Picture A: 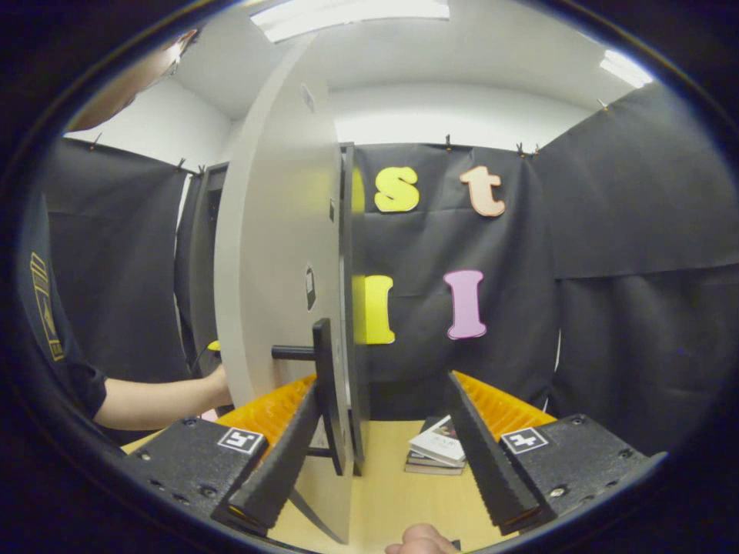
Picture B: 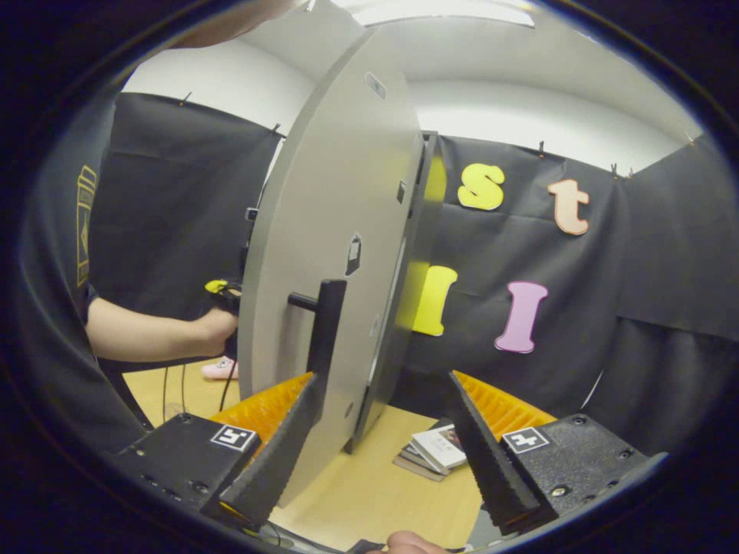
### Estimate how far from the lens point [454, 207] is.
Point [454, 207] has a depth from the camera of 0.918m.

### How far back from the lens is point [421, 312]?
Looking through the camera, point [421, 312] is about 0.913m away.

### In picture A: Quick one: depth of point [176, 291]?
Point [176, 291] appears at a camera distance of 0.849m.

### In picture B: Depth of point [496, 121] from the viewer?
Point [496, 121] sits 0.859m from the camera.

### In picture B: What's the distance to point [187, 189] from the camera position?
Point [187, 189] appears at a camera distance of 0.814m.

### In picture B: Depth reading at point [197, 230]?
The depth of point [197, 230] is 0.869m.

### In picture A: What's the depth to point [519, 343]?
In camera coordinates, point [519, 343] has a depth of 0.824m.

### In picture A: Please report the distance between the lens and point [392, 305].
Point [392, 305] lies at roughly 0.923m from the camera.

